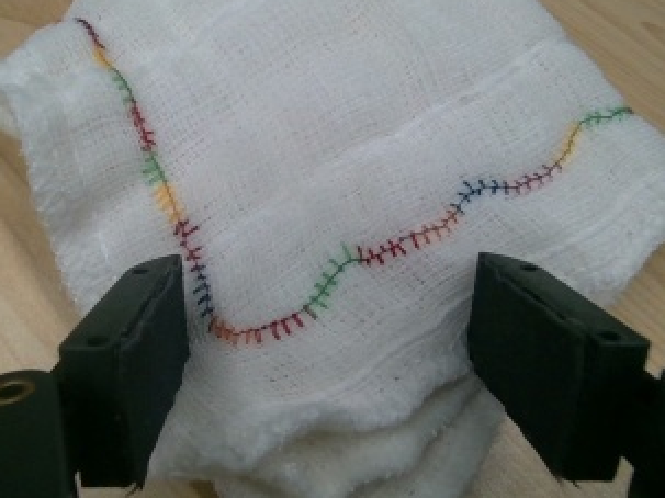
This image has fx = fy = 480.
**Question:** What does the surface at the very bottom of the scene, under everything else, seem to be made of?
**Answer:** It seems to be made of light-coloured wood, or something with a wood-grain finish.

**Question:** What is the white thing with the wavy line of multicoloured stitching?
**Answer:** A folded cloth

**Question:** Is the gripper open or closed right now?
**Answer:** The gripper is open, with a wide gap between its two black fingers.

**Question:** Using depth, how far is the spot at pixel <455, 99> from the spot at pixel <249, 187>?
**Answer:** roughly 4.8 centimetres

**Question:** Report the point-to-point distance between the spot at pixel <380, 308> and the spot at pixel <347, 108>.
**Answer:** roughly 4.2 centimetres

**Question:** distance between the folded white cloth located at <341, 176> and the spot at pixel <633, 126>?
**Answer:** roughly 6.8 centimetres

